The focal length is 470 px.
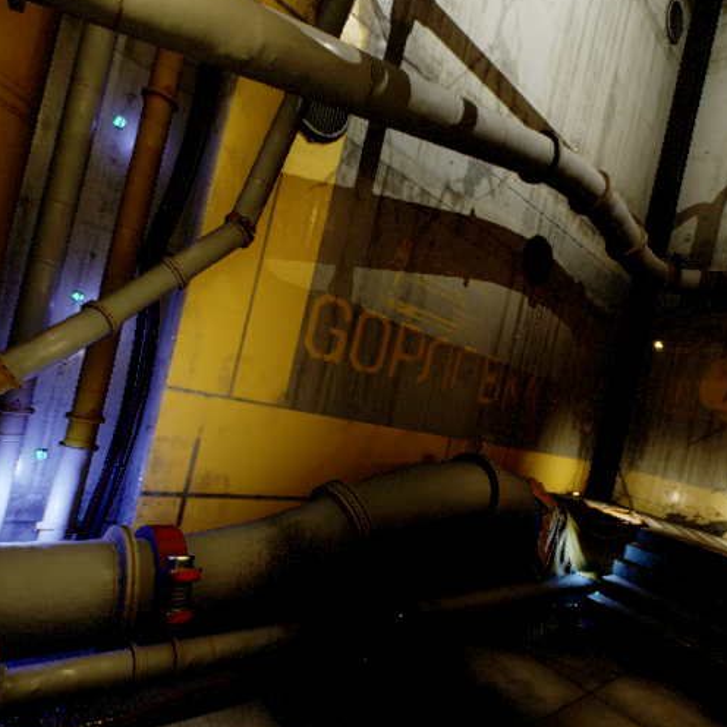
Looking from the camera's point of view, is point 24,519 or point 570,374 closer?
point 24,519

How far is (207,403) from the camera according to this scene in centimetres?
485

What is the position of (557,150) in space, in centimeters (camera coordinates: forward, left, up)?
(607, -248, 269)

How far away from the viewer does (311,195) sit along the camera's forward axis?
5384 mm

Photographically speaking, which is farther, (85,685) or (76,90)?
(76,90)

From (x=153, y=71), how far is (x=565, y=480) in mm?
9585

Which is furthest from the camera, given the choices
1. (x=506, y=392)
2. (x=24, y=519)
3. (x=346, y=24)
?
(x=506, y=392)

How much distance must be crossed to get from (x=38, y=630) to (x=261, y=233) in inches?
152

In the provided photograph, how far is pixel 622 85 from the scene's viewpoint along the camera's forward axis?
30.9 feet

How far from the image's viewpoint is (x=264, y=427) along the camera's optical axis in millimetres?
5272

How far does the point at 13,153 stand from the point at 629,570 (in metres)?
8.60

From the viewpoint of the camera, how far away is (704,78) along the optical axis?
1065 centimetres

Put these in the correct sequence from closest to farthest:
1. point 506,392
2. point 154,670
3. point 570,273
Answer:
1. point 154,670
2. point 506,392
3. point 570,273

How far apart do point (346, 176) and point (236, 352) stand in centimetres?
246

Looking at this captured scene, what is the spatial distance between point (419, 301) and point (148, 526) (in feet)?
14.3

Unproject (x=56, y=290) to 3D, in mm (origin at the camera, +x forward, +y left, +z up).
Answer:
(4067, 2601, 605)

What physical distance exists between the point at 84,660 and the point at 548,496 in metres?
6.44

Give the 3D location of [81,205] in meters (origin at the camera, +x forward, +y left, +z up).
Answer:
(4.44, 2.58, 1.43)

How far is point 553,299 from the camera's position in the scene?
869 centimetres

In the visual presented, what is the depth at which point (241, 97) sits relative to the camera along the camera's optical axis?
4806 mm

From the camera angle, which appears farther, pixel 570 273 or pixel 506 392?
pixel 570 273

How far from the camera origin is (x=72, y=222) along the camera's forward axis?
410 cm

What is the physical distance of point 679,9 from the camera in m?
10.5
